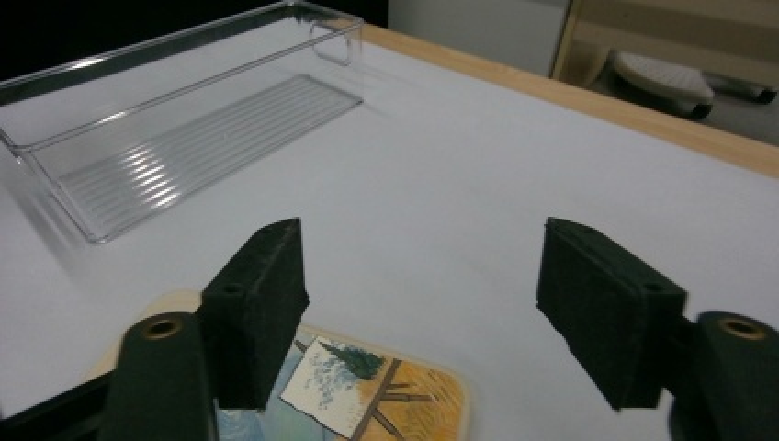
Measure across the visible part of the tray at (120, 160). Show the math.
Real size ≈ 25.0 cm
Opposite edges: (30, 168), (360, 72)
Apparent size = √((360 − 30)² + (168 − 72)²) = 344 px
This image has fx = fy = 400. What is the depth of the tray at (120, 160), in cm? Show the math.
Depth = focal length × real size ÷ apparent size = 400 × 25.0 ÷ 344 = 29.1 cm
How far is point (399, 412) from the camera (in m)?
0.166
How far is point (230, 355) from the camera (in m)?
0.071
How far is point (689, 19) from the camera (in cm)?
110.2
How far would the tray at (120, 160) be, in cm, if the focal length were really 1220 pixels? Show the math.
Depth = focal length × real size ÷ apparent size = 1220 × 25.0 ÷ 344 = 88.7 cm
